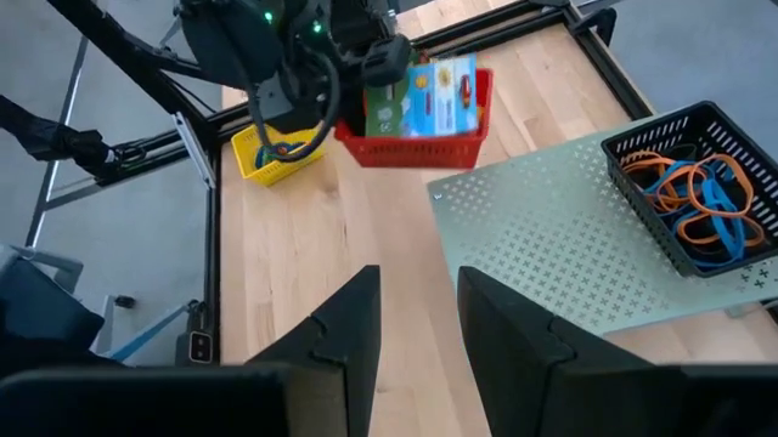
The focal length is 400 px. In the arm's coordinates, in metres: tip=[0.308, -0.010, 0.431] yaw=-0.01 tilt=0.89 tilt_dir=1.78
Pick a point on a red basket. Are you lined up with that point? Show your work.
Red basket: at (444, 152)
Going straight down, the gripper lands at: (491, 400)
Gap right in the image ≈ -0.011 m
Gap up in the image ≈ 0.209 m
Image right, in the arm's axes = (cos(yaw), sin(yaw)) = (cos(-0.01), sin(-0.01)) = (1.000, -0.010)
Image up, in the arm's axes = (-sin(yaw), cos(yaw)) = (0.010, 1.000)
Move = gap right * image right + gap up * image up = -0.011 * (1.000, -0.010) + 0.209 * (0.010, 1.000) = (-0.009, 0.209) m
New position = tip + move = (0.308, -0.010) + (-0.009, 0.209) = (0.299, 0.199) m
Length of the move = sqrt((-0.009)^2 + 0.209^2) = 0.209 m
Lined up (within 0.02 m)? 0.209 >= 0.02, so no
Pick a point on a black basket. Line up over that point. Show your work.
Black basket: at (698, 125)
Going straight down, the gripper lands at: (491, 400)
Gap right in the image ≈ 0.241 m
Gap up in the image ≈ 0.237 m
Image right, in the arm's axes = (cos(yaw), sin(yaw)) = (cos(-0.01), sin(-0.01)) = (1.000, -0.010)
Image up, in the arm's axes = (-sin(yaw), cos(yaw)) = (0.010, 1.000)
Move = gap right * image right + gap up * image up = 0.241 * (1.000, -0.010) + 0.237 * (0.010, 1.000) = (0.243, 0.235) m
New position = tip + move = (0.308, -0.010) + (0.243, 0.235) = (0.551, 0.225) m
Length of the move = sqrt(0.243^2 + 0.235^2) = 0.338 m
Lined up before moving (within 0.02 m)? 0.338 >= 0.02, so no
